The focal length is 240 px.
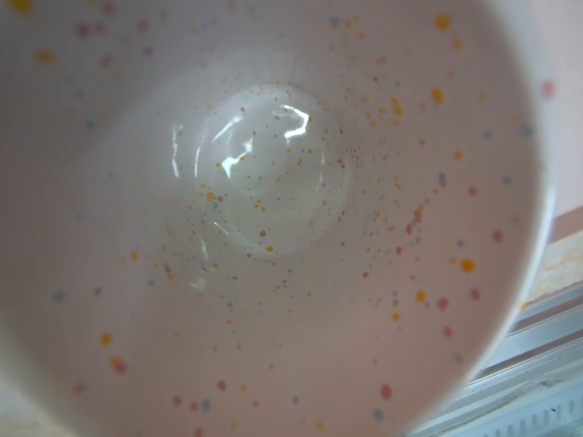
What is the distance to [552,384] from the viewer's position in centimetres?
18.8

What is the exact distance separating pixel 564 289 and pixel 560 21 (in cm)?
15.9

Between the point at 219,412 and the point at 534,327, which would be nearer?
the point at 219,412

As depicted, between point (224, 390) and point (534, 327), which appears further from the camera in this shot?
point (534, 327)

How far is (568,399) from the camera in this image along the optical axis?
0.639ft

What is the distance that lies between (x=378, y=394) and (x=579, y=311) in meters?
0.227

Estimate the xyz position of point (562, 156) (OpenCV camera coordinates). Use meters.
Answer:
(0.156, -0.034, 0.135)

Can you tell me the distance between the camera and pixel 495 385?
0.608ft

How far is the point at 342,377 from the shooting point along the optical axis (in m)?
0.061

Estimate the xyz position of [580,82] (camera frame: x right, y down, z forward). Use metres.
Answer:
(0.155, -0.068, 0.124)

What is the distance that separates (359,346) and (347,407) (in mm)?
13

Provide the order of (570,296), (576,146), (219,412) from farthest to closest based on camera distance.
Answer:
(570,296) > (576,146) > (219,412)

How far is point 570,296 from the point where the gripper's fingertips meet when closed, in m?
0.210

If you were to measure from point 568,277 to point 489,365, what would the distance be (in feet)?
0.261

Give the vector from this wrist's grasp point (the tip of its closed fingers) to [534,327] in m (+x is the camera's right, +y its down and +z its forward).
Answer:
(0.175, 0.025, 0.079)

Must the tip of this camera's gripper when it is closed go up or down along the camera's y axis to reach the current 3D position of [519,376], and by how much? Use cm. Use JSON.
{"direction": "down", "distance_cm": 6.4}

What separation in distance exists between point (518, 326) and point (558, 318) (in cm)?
3.1

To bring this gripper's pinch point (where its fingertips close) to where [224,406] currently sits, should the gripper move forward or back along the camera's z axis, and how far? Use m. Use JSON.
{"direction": "back", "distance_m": 0.037}

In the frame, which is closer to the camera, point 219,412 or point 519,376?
point 219,412

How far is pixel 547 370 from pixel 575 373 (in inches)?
1.00

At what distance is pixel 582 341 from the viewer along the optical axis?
18.0 cm

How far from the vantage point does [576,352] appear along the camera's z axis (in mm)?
183

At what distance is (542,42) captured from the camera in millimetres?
117

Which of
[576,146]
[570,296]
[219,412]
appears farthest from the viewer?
[570,296]

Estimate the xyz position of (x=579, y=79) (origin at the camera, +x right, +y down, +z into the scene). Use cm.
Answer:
(15.4, -6.9, 12.4)

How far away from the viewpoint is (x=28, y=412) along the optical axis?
15.7 cm

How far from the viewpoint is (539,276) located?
16.2 cm
